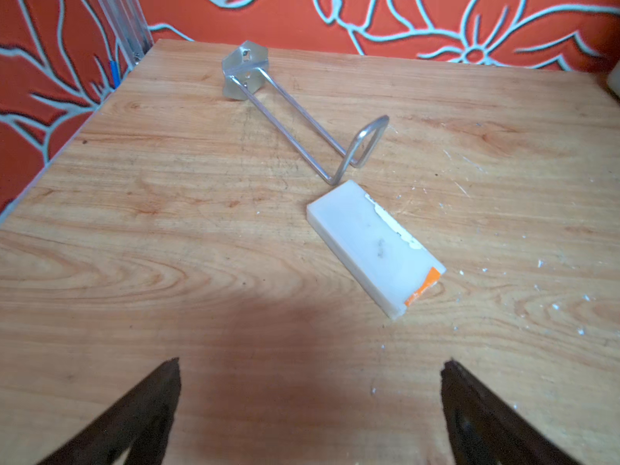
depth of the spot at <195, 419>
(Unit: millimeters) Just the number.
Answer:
142
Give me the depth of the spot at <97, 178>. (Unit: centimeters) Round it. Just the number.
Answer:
23
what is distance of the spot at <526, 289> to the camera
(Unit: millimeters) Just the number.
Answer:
188
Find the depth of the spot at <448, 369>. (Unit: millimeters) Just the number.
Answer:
87
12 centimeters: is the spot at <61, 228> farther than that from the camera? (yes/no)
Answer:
Yes
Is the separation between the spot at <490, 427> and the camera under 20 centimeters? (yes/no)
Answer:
Yes
